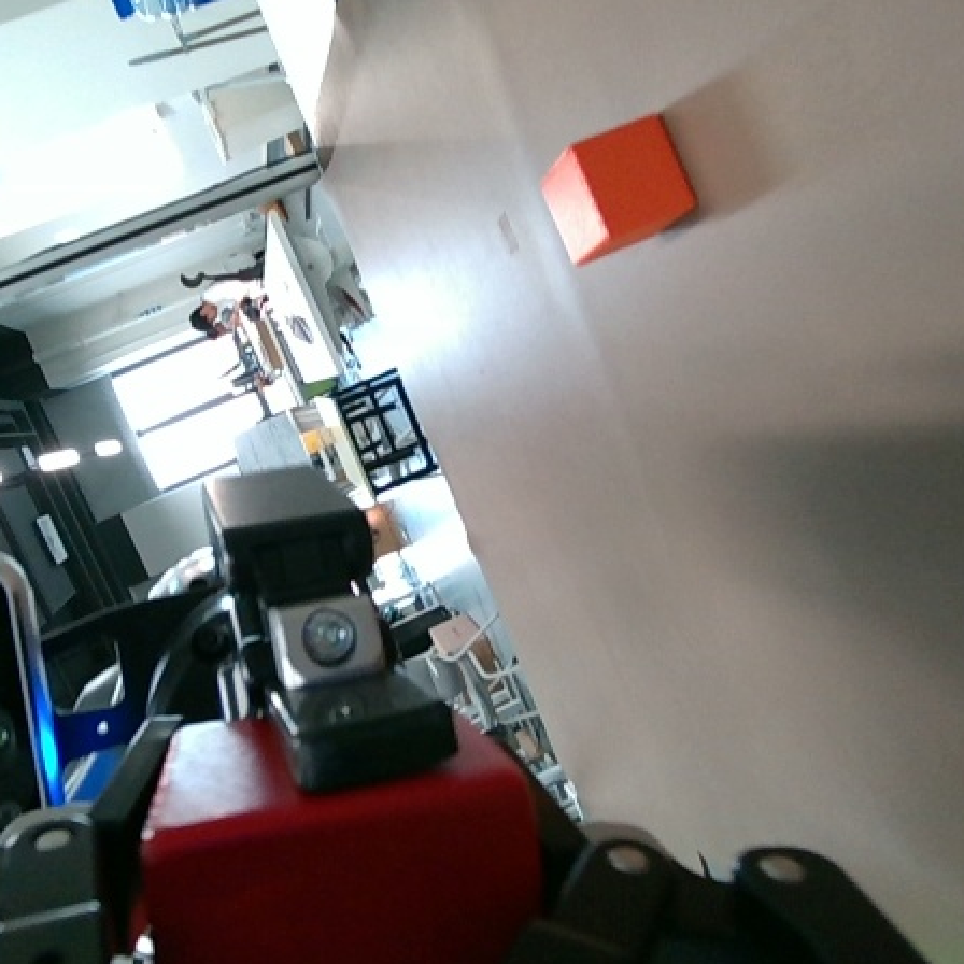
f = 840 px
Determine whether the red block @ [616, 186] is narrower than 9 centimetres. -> Yes
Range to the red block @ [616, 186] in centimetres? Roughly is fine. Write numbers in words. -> Thirty-nine centimetres
